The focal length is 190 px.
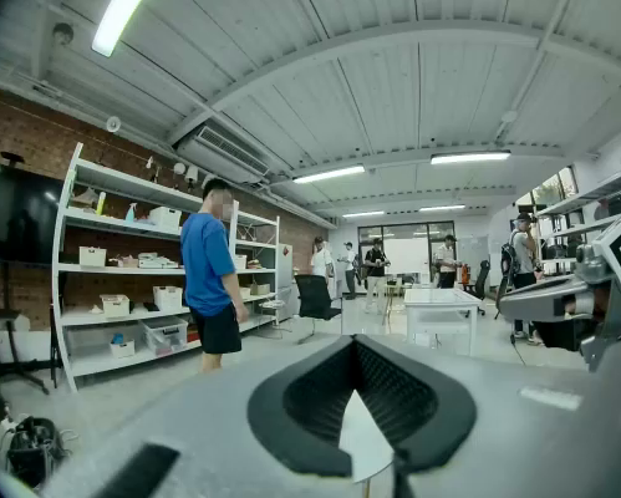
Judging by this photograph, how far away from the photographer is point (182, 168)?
6.236 ft

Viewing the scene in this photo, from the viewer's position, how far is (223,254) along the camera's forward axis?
105.1 centimetres

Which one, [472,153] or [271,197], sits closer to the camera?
[472,153]

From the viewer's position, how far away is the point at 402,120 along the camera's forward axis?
1841 mm

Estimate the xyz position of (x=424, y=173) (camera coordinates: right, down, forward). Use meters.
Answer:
(2.154, -1.472, 3.026)

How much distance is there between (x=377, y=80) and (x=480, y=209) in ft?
17.361

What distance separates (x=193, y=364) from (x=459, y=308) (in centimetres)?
254.7

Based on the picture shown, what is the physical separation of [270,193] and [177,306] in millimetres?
2483

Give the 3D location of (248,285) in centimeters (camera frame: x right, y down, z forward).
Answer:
(-108.3, 63.0, 324.1)

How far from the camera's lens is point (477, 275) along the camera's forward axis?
4089mm

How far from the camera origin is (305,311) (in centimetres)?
244.4

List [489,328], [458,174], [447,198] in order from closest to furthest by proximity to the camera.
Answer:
1. [489,328]
2. [458,174]
3. [447,198]

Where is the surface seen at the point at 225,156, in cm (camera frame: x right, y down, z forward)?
(-119.9, -125.3, 240.3)

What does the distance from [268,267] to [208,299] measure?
2.331 meters

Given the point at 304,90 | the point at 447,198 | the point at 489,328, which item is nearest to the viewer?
the point at 304,90

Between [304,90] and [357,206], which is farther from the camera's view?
[357,206]

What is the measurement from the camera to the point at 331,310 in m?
2.453

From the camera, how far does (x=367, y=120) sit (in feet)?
6.412

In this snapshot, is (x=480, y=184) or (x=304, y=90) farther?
(x=480, y=184)

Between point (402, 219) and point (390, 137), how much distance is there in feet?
9.893

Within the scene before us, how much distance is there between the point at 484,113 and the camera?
1335 millimetres

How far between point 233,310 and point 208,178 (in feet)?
6.067

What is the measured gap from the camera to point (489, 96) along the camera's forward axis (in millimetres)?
1084
